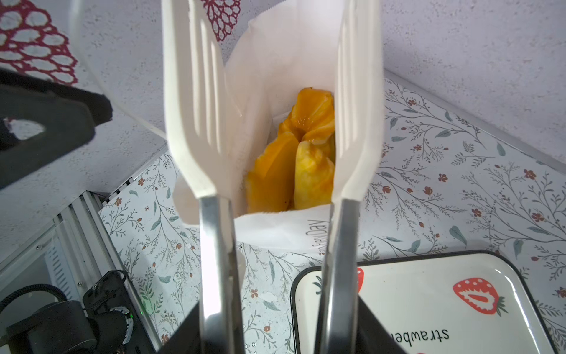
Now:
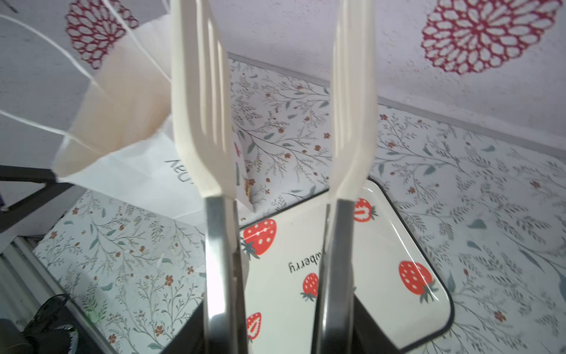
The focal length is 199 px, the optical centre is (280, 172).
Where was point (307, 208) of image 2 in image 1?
[409, 269]
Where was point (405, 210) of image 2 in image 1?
[548, 318]
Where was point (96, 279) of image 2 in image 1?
[154, 266]
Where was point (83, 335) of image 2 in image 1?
[137, 324]
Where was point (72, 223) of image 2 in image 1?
[136, 194]
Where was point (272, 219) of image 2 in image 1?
[360, 269]
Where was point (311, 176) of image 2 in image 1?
[415, 226]
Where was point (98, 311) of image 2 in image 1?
[154, 302]
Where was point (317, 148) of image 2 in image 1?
[427, 190]
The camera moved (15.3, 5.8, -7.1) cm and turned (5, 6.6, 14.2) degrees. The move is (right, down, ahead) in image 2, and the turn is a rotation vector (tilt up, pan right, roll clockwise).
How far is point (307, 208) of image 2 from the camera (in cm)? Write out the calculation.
Match in image 1: (409, 269)
Lens distortion: small
With the camera's turn undone = (409, 269) rotated by (-5, -6.6, -14.2) degrees = (404, 252)
Parallax in x = 404 - 307 = 97 px
Pixels from centre = 404 - 280 = 124 px
Depth = (focal length * move right - pixels from centre * move ahead) / parallax = (199 * 15.3 - 124 * (-7.1)) / 97 = (3044.7 - (-880.4)) / 97 = 3925.1 / 97 = 40.5 cm
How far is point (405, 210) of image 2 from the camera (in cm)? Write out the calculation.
Match in image 1: (548, 318)
Lens distortion: small, but non-square pixels can throw off triangulation
Depth: about 39.4 cm
